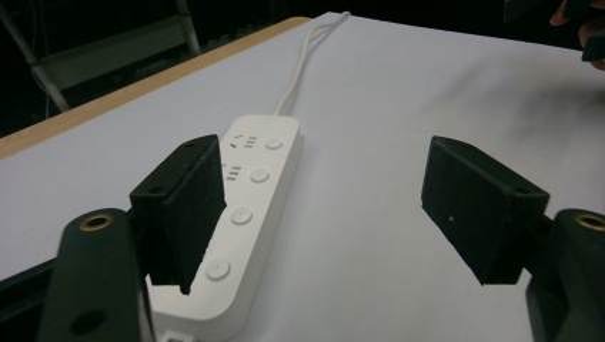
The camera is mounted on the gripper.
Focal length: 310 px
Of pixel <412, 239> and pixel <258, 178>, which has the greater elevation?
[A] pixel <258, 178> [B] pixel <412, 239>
[A]
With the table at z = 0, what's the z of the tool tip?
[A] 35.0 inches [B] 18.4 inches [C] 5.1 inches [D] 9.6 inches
[C]
